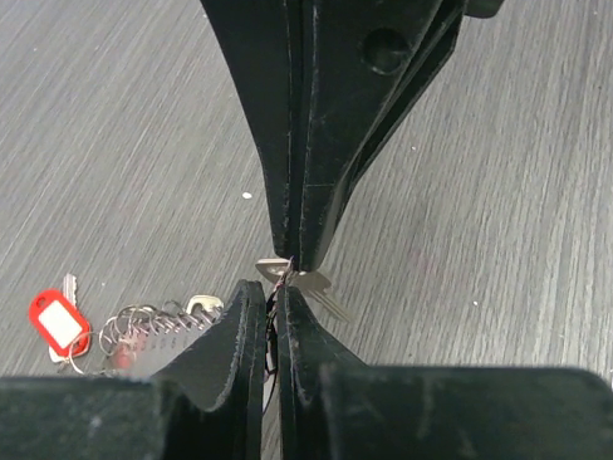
point [514, 146] observed depth (centimetres): 26
point [283, 69] or point [194, 236] nearer camera: point [283, 69]
point [454, 142] vs point [294, 195] depth delta (centimetres): 15
point [96, 244] distance to camera (centimetres): 29
point [535, 111] distance to camera (centimetres): 27
